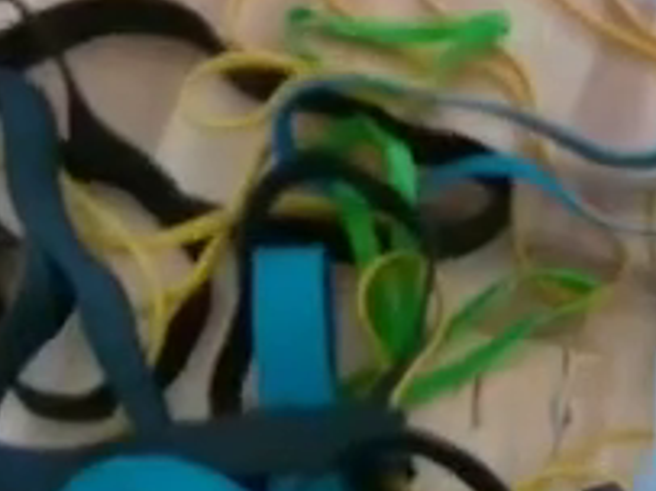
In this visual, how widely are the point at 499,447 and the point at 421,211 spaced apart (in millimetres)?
66

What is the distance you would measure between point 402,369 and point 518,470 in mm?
38

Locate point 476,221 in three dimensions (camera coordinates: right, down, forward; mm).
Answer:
(41, -7, 286)

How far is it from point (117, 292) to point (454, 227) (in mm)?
86

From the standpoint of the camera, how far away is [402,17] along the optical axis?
340 millimetres

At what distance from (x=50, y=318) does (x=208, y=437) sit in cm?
5.3

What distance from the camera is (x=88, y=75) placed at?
332 mm

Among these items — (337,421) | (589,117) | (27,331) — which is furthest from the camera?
(589,117)

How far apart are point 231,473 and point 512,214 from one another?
0.112m

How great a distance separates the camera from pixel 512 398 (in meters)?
0.264

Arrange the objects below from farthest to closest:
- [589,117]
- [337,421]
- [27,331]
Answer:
[589,117], [27,331], [337,421]

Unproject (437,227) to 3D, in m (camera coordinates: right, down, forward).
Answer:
(0.030, -0.005, 0.282)

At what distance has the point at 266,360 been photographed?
24.3 centimetres

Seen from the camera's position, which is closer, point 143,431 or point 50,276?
point 143,431

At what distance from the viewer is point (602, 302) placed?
0.277 metres

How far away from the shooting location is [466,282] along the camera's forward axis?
0.930ft

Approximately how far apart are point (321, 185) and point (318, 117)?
35 millimetres

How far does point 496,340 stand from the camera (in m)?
0.273

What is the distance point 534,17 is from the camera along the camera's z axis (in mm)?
338

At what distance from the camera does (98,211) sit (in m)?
0.283

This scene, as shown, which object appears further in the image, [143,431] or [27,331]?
[27,331]

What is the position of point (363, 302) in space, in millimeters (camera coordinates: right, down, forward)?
(10, 14, 266)
